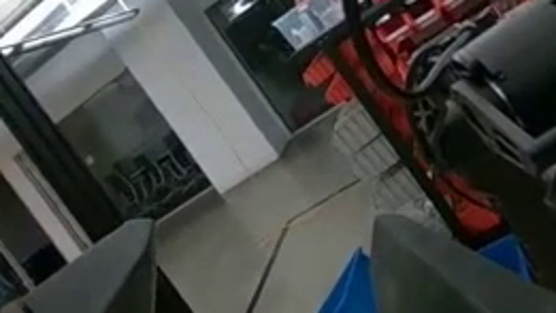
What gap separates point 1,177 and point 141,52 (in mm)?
1654

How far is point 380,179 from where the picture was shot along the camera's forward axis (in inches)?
119.85

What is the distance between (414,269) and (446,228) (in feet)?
9.626

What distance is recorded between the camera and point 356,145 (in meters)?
3.015

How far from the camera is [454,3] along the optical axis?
88.16 inches

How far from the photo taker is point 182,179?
616.0 cm

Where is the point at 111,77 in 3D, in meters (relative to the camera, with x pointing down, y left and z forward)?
(-0.710, 1.508, 6.047)

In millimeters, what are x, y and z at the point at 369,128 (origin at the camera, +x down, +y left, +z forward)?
(-120, -372, 2961)

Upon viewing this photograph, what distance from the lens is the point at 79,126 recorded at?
607.7 centimetres

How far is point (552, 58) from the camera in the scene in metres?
0.279

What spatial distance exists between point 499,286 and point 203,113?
609.6cm

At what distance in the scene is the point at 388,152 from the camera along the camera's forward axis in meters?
2.961

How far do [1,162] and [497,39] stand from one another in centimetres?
567.0

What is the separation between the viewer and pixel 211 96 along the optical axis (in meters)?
6.116

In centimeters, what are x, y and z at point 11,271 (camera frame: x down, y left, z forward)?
(94.6, 219.2, 546.0)

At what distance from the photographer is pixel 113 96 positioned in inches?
239.34
